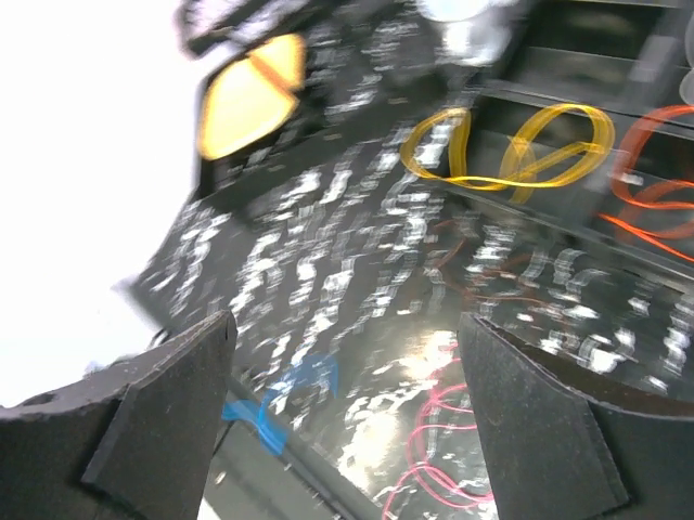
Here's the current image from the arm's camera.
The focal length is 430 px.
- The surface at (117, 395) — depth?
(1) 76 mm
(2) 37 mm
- (1)
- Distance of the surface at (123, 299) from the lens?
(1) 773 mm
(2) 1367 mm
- (1)
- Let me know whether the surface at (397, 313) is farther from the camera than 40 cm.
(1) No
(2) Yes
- (2)
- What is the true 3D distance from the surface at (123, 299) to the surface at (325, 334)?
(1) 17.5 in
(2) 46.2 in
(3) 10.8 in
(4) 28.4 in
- (1)
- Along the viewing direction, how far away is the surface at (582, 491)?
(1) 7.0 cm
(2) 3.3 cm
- (1)
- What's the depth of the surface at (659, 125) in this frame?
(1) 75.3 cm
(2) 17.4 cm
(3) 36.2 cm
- (3)
